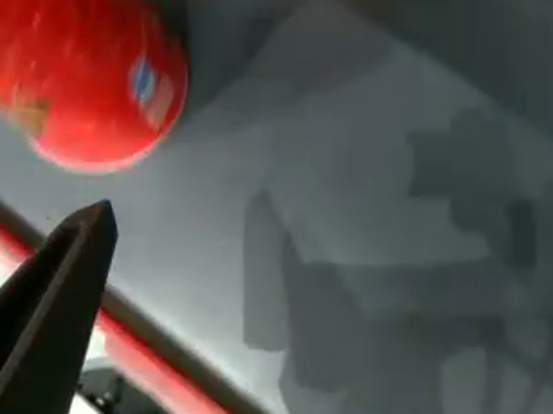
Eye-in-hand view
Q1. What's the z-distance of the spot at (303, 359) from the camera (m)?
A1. Roughly 0.218 meters from the viewpoint.

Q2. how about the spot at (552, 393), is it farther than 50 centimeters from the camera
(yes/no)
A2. no

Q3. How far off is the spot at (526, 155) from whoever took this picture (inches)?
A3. 9.1 inches.

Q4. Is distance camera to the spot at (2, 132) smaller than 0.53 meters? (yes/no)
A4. yes

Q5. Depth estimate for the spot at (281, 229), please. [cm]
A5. The camera is 22.8 centimeters from the spot at (281, 229).

